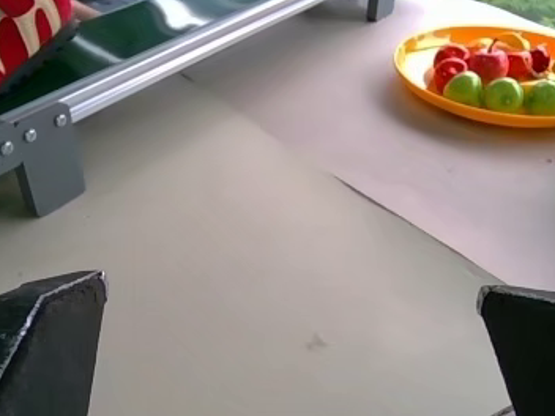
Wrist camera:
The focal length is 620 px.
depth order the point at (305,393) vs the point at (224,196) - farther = point at (224,196)
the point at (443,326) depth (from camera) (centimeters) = 32.4
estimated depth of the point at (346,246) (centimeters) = 38.2
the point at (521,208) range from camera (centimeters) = 42.0
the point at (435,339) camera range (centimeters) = 31.6
